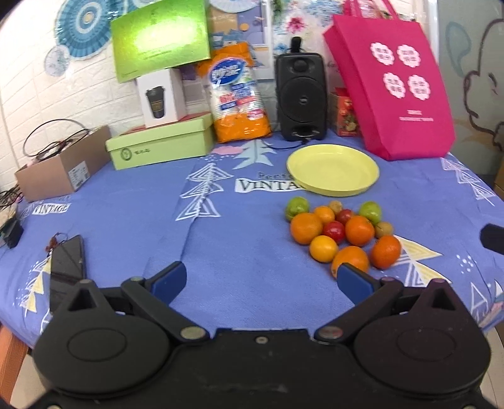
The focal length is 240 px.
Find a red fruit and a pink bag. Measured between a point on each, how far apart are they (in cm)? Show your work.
Red fruit: at (333, 229), depth: about 29.5 cm
Pink bag: at (389, 70), depth: about 46.0 cm
Difference across the image: about 44.7 cm
Depth difference = 46.0 - 29.5 = 16.5 cm
Straight-line distance = sqrt(difference across the image^2 + depth difference^2) = sqrt(44.7^2 + 16.5^2) = 47.6 cm
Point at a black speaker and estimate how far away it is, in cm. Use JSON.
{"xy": [300, 73], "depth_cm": 49.6}
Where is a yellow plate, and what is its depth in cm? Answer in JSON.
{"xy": [340, 170], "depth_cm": 46.0}
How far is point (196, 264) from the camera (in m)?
0.29
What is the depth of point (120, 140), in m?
0.52
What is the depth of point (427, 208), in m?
0.34
